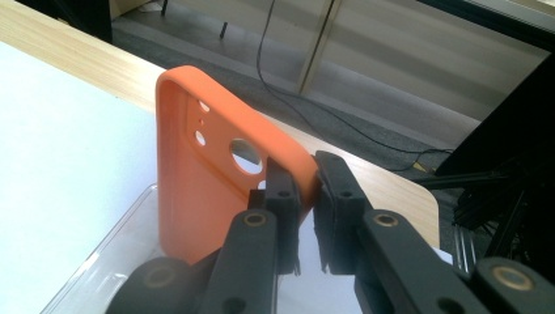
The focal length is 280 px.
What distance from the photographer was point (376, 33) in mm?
1211

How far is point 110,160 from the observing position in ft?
0.894

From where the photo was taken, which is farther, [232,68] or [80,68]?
[232,68]

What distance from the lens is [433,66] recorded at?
4.009 ft

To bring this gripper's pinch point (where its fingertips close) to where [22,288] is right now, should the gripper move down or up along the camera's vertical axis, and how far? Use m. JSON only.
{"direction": "down", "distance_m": 0.082}

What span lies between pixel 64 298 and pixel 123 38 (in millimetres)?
1712

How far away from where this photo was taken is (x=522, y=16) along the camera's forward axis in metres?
0.725

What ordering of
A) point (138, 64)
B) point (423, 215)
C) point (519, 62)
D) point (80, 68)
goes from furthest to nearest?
point (519, 62) → point (138, 64) → point (80, 68) → point (423, 215)

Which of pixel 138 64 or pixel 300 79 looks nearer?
pixel 138 64

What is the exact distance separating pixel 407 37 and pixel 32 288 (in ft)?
4.436

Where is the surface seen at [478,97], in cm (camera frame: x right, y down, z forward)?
(90.1, -26.7, 125.6)

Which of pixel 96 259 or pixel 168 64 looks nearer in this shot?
pixel 96 259

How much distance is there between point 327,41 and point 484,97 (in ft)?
2.429

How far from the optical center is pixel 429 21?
43.70 inches

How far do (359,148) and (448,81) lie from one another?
49.1 cm

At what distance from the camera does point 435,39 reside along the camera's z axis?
45.28 inches

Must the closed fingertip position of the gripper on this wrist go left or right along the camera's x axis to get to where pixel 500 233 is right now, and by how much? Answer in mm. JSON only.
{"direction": "right", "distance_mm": 801}

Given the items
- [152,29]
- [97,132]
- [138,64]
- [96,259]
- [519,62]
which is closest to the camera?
[96,259]

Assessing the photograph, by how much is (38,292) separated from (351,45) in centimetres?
133.8

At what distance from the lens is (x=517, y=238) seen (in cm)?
103.9

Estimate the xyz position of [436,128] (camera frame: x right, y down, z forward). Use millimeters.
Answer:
(946, -168, 1669)

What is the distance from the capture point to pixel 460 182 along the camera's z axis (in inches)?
44.60

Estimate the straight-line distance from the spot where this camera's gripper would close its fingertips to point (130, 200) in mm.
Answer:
199

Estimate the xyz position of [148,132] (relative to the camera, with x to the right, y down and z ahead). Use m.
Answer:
(-0.137, -0.026, 0.304)

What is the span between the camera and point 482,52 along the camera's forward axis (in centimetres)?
112.6

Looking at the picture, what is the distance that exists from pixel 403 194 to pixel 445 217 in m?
1.128

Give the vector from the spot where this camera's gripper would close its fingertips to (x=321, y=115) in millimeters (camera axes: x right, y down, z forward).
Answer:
(236, -235, 1441)
